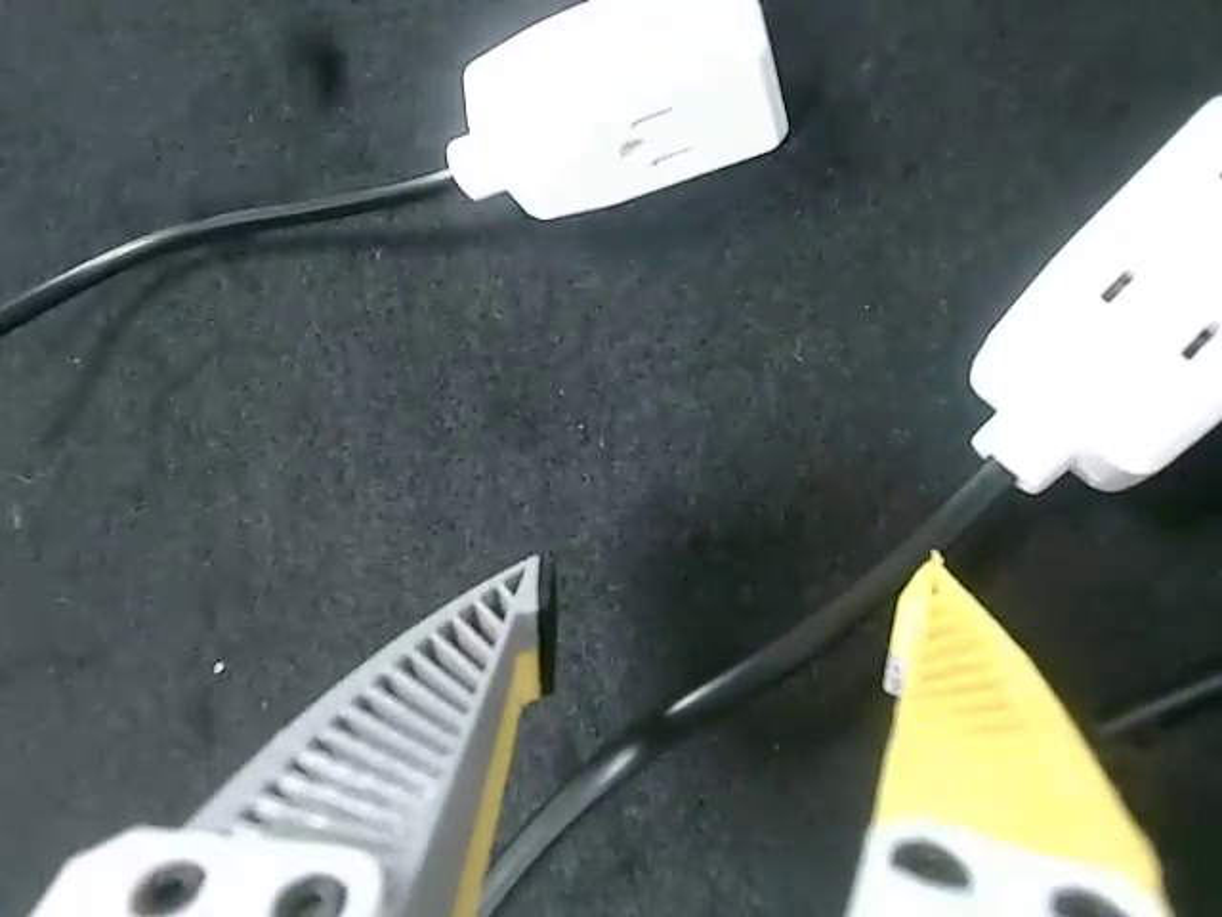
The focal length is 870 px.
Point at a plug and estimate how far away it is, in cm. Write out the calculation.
Location: (621, 100)
Edges: (447, 154), (770, 46)
Span in pixels = √((770 − 447)² + (154 − 46)²) = 341 px
True span ≈ 5.5 cm
Distance from the camera = focal length × true span / span in pixels = 870 × 5.5 / 341 = 14.0 cm
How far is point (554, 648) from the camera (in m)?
0.120
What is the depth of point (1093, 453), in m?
0.117
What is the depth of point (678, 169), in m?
0.150
